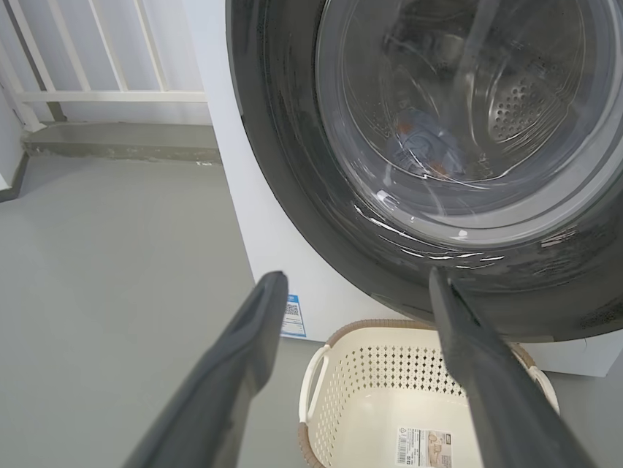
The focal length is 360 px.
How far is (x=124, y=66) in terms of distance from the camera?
121.3 cm

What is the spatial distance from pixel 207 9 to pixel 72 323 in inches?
27.04

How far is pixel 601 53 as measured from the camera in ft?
0.93

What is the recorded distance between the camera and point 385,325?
513mm

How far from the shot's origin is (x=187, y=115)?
1.33 metres

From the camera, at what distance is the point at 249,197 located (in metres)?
0.49

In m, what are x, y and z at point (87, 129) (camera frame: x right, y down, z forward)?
(-0.858, -0.406, 1.469)

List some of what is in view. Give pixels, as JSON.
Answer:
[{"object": "clothes", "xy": [425, 150]}]

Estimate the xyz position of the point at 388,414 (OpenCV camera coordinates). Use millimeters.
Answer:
(115, 271, 531)

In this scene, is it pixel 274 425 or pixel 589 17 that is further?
pixel 274 425

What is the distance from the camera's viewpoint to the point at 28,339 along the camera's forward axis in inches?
29.76

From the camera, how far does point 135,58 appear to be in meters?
1.18

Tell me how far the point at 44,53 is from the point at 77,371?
3.832 feet

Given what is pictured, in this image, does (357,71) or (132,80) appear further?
(132,80)

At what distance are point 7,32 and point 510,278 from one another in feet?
5.62

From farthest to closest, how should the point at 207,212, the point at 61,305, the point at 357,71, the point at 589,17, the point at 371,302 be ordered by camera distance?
1. the point at 207,212
2. the point at 61,305
3. the point at 371,302
4. the point at 357,71
5. the point at 589,17

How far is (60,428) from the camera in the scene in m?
0.60

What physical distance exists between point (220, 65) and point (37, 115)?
1.50 meters
